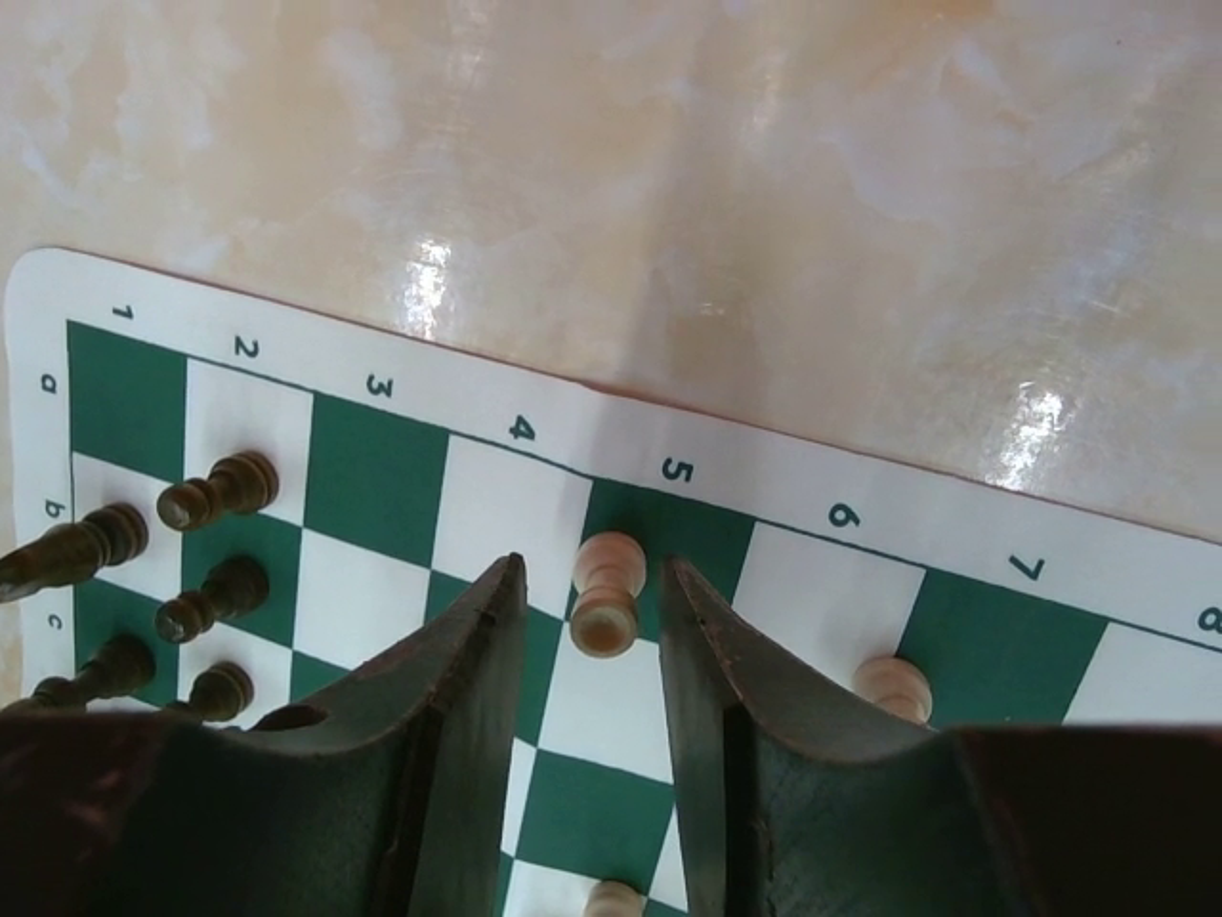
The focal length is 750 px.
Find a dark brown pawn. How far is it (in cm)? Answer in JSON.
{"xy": [243, 482], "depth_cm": 18.3}
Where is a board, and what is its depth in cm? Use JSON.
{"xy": [430, 459], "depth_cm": 17.9}
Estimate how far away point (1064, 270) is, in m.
0.139
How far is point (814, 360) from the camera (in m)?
0.153
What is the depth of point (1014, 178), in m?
0.137
